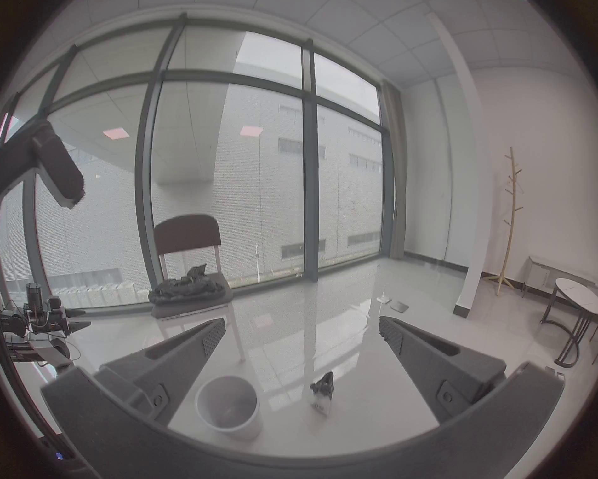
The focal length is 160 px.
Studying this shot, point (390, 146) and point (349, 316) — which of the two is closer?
point (349, 316)

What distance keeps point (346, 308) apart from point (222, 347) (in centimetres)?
97.6

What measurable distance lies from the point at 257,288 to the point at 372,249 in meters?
1.83

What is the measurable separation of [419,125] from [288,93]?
2.06 meters

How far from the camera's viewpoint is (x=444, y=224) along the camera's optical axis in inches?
73.44

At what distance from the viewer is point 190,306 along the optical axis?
58.0 centimetres

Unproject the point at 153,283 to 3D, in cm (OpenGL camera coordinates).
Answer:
(-110.9, -33.6, -96.9)

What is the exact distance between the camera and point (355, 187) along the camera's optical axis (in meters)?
2.02

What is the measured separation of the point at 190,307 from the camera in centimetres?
57.9

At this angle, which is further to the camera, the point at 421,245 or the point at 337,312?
the point at 421,245

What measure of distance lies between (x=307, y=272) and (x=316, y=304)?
1.671 ft

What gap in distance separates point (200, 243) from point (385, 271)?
2.04m

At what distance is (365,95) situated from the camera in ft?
6.17

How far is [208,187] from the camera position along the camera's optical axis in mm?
1228

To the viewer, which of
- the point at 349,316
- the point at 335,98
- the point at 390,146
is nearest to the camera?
the point at 349,316

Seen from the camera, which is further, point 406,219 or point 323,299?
point 406,219

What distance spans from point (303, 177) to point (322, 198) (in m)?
0.32

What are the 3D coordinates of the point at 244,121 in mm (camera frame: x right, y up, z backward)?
(-497, 1076, -1252)

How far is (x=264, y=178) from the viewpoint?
145.8 centimetres

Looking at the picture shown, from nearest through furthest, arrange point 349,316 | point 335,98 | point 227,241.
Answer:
1. point 349,316
2. point 227,241
3. point 335,98

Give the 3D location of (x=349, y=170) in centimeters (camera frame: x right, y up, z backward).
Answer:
(63.3, 86.7, -192.4)

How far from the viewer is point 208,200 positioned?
1.24m

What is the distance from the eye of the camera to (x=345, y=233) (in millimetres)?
2063
